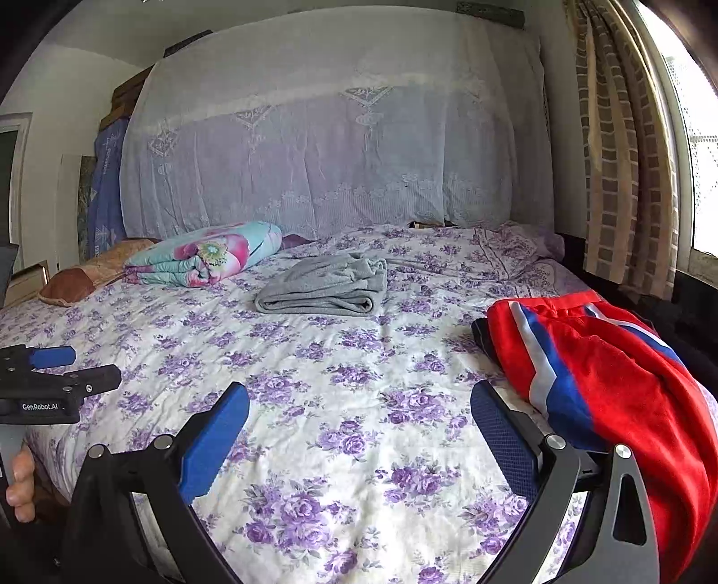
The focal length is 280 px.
Q: Give me the range from the camera to the spot at <553, 189>. I need it in cm.
A: 77.8 centimeters
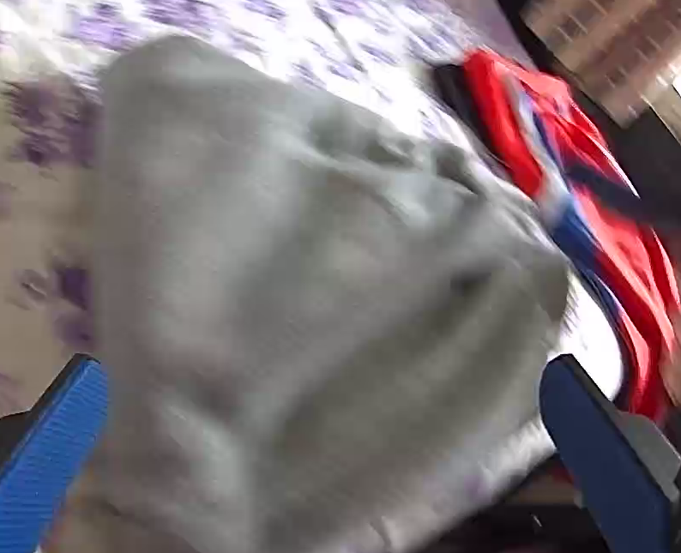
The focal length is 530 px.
Q: Give me the range from the camera to the spot at <247, 43>. I need it in cm.
A: 35.6 centimeters
